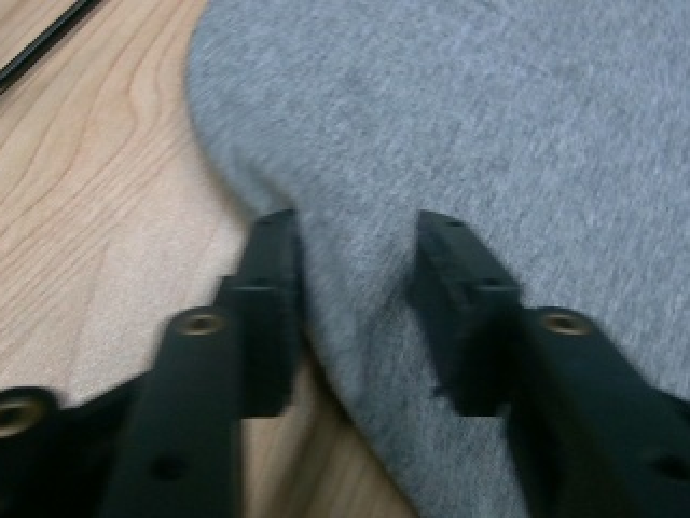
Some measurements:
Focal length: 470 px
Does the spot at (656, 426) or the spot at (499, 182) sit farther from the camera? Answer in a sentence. When the spot at (656, 426) and the spot at (499, 182) are compared by camera distance, the farther is the spot at (499, 182).
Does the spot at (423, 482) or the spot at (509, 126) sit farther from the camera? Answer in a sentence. When the spot at (423, 482) and the spot at (509, 126) are compared by camera distance, the farther is the spot at (509, 126).
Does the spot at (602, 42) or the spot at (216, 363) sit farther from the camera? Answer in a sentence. When the spot at (602, 42) and the spot at (216, 363) are compared by camera distance, the farther is the spot at (602, 42).
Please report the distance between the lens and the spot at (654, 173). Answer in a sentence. The spot at (654, 173) is at a depth of 118mm.
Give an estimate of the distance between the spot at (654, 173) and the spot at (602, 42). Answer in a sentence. The segment joining the spot at (654, 173) and the spot at (602, 42) has a length of 48mm.
